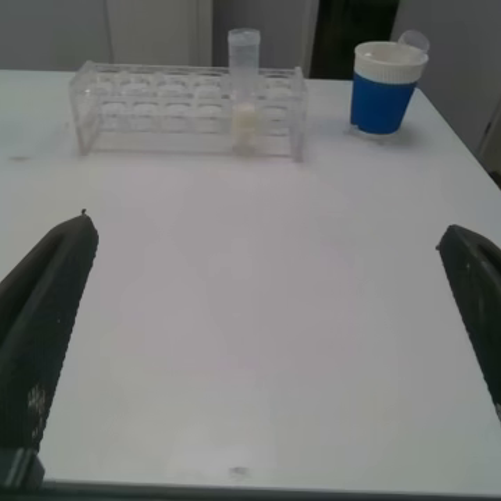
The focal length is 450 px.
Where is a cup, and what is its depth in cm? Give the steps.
Position in the image: (390, 61)
Opposite edges: (385, 133), (392, 42)
Size in the image = √((392 − 385)² + (133 − 42)²) = 91 px
Real size ≈ 10.2 cm
Distance from the camera = focal length × real size ÷ size in the image = 450 × 10.2 ÷ 91 = 50.4 cm
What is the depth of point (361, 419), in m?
0.26
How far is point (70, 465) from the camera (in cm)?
24.0
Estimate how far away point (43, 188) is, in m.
0.43
